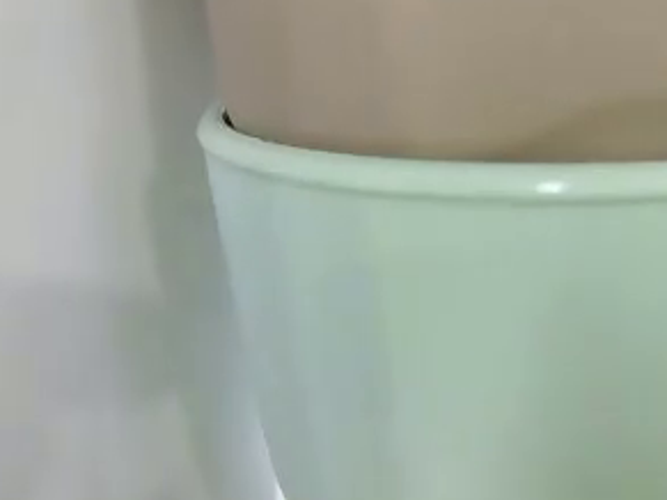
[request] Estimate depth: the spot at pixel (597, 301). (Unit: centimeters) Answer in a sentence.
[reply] In camera coordinates, the spot at pixel (597, 301) has a depth of 6.0 centimeters.
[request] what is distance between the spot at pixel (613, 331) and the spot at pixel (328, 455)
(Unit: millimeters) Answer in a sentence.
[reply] The spot at pixel (613, 331) and the spot at pixel (328, 455) are 31 millimeters apart.
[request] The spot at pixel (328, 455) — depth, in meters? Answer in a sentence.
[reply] Looking through the camera, the spot at pixel (328, 455) is about 0.078 meters away.
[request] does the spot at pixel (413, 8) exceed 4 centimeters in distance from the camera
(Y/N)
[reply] Y
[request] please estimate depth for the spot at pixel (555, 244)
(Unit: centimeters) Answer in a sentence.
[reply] The spot at pixel (555, 244) appears at a camera distance of 5.9 centimeters.
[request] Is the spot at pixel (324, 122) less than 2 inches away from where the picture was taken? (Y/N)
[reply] N
